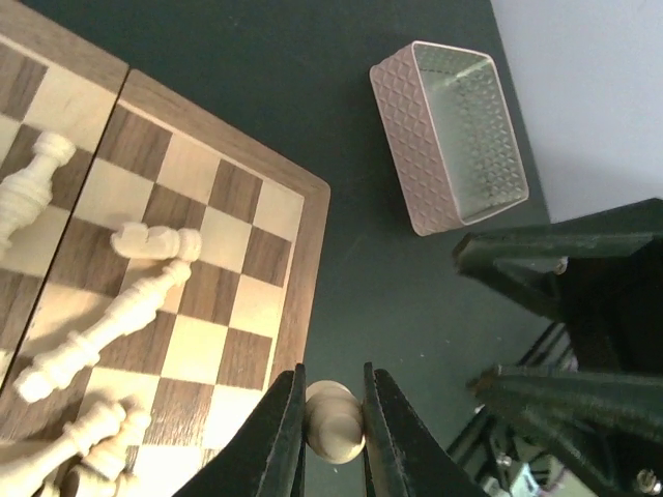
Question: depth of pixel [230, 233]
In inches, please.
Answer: 9.1 in.

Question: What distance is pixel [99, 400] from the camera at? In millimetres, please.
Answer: 175 mm.

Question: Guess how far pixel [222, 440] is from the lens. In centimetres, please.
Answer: 21.0 cm.

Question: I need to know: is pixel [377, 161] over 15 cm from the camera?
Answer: Yes.

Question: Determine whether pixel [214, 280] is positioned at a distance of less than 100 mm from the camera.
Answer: No.

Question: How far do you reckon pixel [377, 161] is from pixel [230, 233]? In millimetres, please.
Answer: 187 mm.

